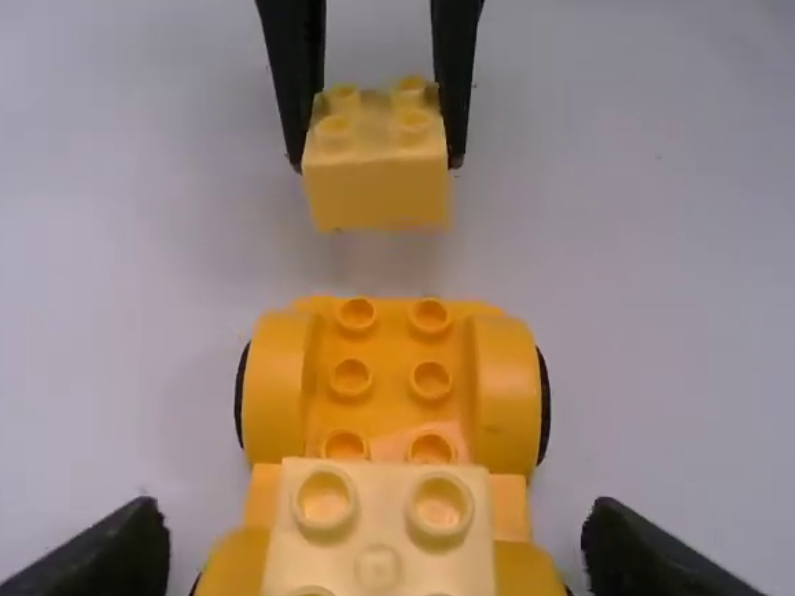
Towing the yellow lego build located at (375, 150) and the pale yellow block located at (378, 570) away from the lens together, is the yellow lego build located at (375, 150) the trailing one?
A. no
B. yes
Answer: A
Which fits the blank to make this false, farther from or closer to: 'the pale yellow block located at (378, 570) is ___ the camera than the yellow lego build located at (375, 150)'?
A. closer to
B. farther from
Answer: B
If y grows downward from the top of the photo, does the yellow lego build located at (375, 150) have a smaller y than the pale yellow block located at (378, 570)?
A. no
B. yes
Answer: B
